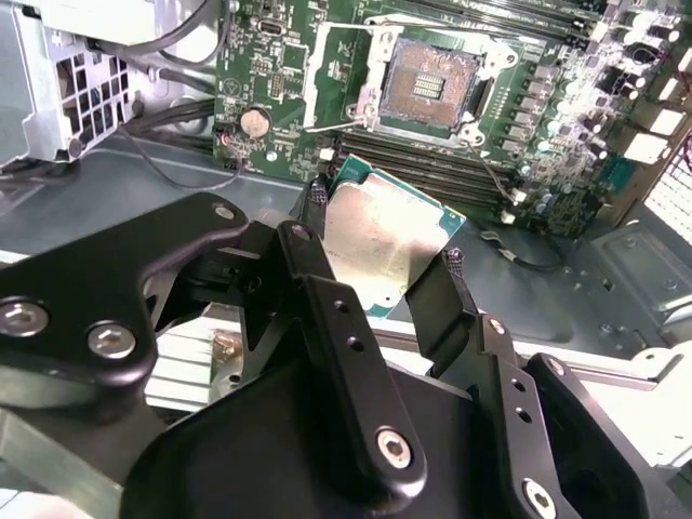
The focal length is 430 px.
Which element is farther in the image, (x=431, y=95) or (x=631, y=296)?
(x=431, y=95)

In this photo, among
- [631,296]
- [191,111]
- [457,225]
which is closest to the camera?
[457,225]

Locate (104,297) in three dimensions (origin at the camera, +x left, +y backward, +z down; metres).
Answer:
(0.039, -0.069, 0.007)

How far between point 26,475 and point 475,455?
72 mm

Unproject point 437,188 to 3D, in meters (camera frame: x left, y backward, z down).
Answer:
(-0.072, -0.333, -0.053)

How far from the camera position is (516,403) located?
0.088m

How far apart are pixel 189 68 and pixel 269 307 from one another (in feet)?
0.860

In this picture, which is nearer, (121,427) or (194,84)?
(121,427)

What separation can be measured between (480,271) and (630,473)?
21.8 centimetres

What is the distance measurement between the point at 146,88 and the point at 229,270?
0.267 meters

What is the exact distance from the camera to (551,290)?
11.56 inches

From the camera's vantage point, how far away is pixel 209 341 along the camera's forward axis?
18.67 inches

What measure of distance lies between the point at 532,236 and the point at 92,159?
33.9cm

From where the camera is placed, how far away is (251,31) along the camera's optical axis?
27.5 cm

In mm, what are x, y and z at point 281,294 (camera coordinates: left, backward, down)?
(15, -102, 9)

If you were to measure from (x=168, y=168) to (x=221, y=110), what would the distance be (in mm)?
57

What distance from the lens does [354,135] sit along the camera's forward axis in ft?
1.016

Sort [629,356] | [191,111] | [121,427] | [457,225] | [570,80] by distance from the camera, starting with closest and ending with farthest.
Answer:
[121,427] → [457,225] → [629,356] → [570,80] → [191,111]

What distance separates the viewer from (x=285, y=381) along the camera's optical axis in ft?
0.246

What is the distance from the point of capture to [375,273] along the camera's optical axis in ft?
0.525

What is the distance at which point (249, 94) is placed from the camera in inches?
11.72

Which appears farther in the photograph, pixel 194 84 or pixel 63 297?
pixel 194 84

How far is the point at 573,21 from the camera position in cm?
26.2
